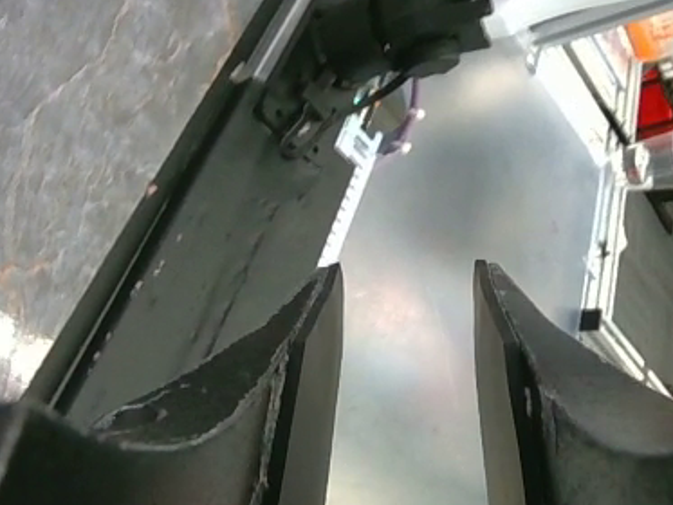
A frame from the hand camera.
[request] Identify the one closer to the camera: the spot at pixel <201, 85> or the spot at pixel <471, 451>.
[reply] The spot at pixel <201, 85>
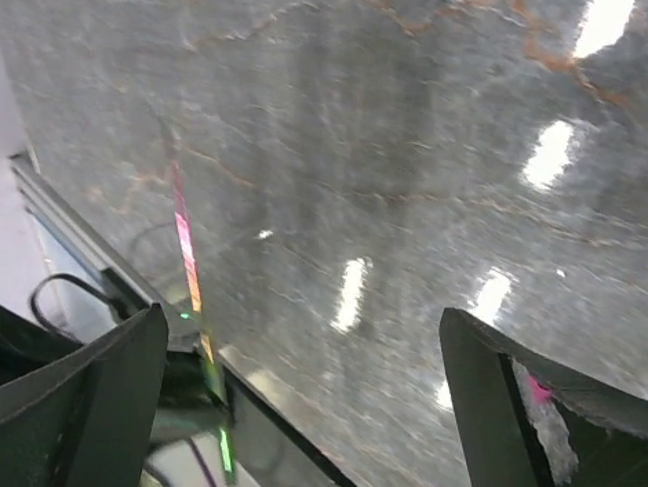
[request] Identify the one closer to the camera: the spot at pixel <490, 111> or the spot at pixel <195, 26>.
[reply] The spot at pixel <490, 111>
